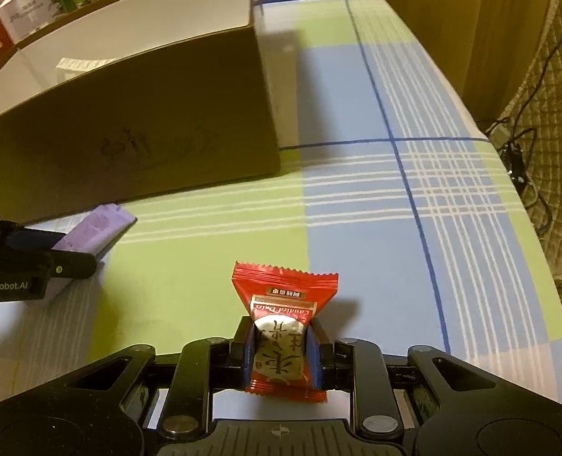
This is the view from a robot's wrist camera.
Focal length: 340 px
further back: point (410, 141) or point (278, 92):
point (278, 92)
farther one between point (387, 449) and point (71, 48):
point (71, 48)
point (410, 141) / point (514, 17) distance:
643 mm
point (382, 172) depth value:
242 mm
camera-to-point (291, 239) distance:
220 mm
